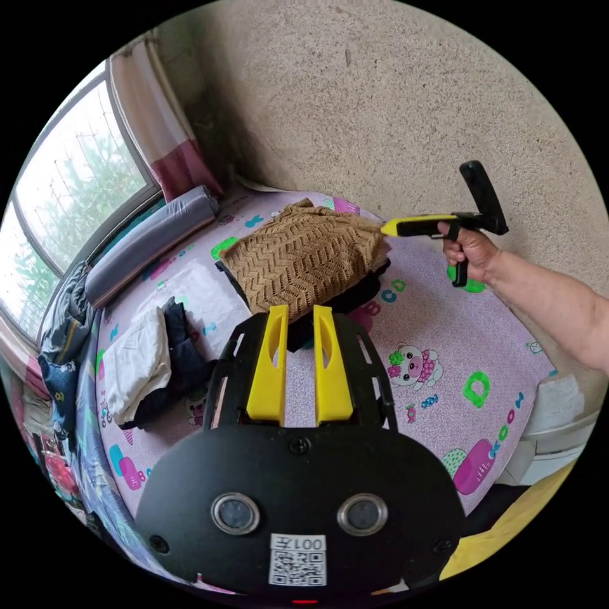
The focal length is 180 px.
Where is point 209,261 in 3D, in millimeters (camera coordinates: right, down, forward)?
(-432, -214, 706)

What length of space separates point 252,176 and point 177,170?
0.49 m

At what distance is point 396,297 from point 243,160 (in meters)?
1.24

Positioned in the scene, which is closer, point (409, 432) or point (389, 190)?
point (409, 432)

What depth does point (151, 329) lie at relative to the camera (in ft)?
1.25

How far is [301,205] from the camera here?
48.0 centimetres

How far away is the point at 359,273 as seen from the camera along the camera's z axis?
0.33 meters

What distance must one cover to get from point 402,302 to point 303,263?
1.032 ft

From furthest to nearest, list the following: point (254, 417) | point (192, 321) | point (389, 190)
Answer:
point (192, 321) → point (389, 190) → point (254, 417)

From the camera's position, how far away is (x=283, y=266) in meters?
0.35

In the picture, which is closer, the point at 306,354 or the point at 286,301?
the point at 286,301

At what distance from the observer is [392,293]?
48.6cm

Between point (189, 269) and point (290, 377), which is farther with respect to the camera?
point (189, 269)

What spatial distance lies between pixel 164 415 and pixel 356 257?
687mm

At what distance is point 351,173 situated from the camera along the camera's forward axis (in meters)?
0.47

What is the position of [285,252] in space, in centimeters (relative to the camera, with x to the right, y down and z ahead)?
(-4.5, -12.0, 36.2)

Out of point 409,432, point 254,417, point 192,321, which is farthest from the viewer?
point 192,321

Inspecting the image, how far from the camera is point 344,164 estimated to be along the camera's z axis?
46.0 cm

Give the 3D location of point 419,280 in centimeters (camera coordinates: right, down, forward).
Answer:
(35.2, -9.2, 48.9)

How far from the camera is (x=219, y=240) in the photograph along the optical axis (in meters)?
0.78

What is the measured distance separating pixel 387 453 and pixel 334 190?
2.394ft

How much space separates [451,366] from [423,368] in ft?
0.28

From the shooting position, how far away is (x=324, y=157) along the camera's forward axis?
492mm
